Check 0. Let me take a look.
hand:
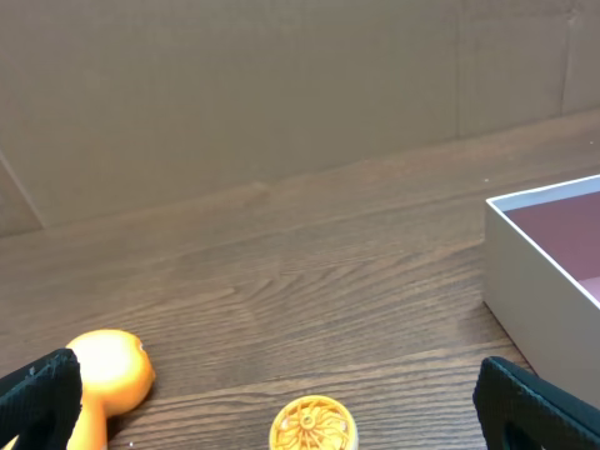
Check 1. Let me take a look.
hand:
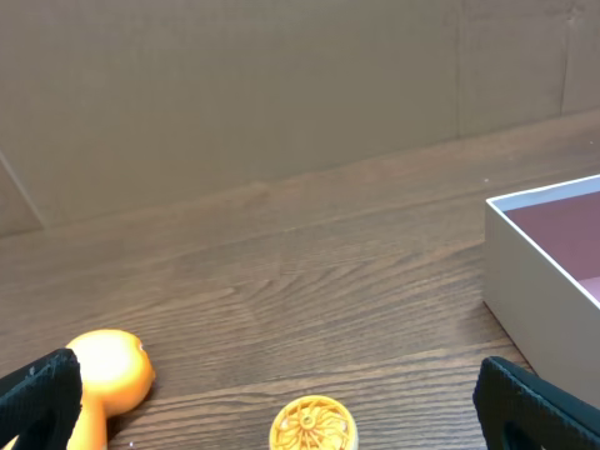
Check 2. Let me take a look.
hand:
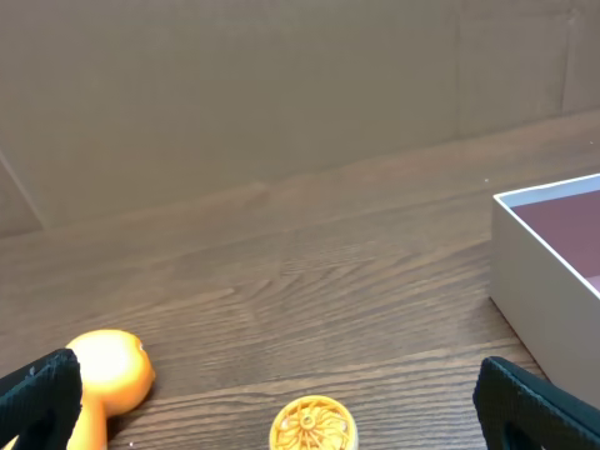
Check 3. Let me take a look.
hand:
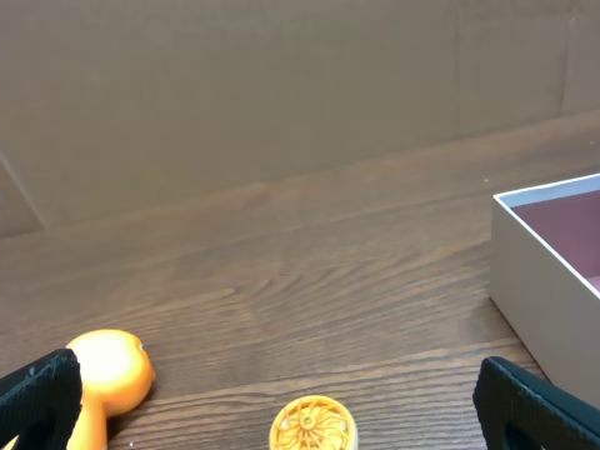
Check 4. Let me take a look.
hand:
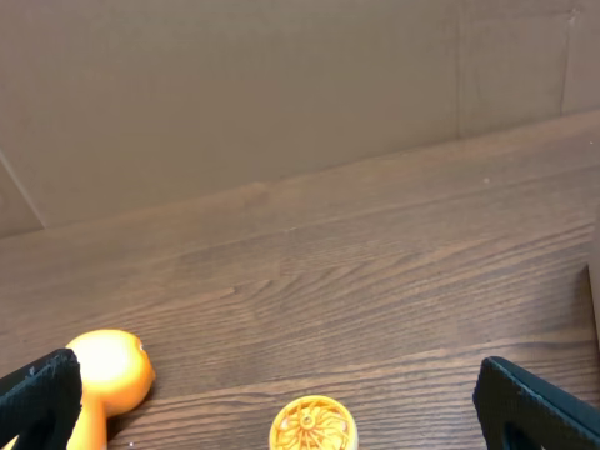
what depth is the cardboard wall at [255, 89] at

The depth of the cardboard wall at [255, 89] is 55 centimetres.

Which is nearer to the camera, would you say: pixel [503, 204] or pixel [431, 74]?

Comparing pixel [503, 204] and pixel [431, 74], the smaller distance from the camera belongs to pixel [503, 204].

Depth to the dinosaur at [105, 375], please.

The distance between the lens and the dinosaur at [105, 375] is 27 centimetres.

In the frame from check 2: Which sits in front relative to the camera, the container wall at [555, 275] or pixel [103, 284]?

Of the container wall at [555, 275] and pixel [103, 284], the lower depth value goes to the container wall at [555, 275].

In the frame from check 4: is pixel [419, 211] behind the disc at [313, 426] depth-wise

yes

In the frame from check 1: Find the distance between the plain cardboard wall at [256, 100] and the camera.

Measured from the camera, the plain cardboard wall at [256, 100] is 55 centimetres away.

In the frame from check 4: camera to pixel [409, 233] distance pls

Measured from the camera, pixel [409, 233] is 42 centimetres away.

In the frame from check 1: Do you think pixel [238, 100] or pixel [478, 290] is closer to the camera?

In the depth comparison of pixel [238, 100] and pixel [478, 290], the closer one is pixel [478, 290].

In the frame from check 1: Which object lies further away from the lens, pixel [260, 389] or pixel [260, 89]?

Comparing pixel [260, 389] with pixel [260, 89], the object at greater depth is pixel [260, 89].

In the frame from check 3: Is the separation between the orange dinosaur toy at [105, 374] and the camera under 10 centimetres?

no

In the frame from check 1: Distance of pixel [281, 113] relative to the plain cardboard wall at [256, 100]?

In the real scene, the plain cardboard wall at [256, 100] and pixel [281, 113] are separated by 4 centimetres, point to point.

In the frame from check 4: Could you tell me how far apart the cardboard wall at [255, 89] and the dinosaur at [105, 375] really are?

In the real scene, the cardboard wall at [255, 89] and the dinosaur at [105, 375] are separated by 40 centimetres, point to point.

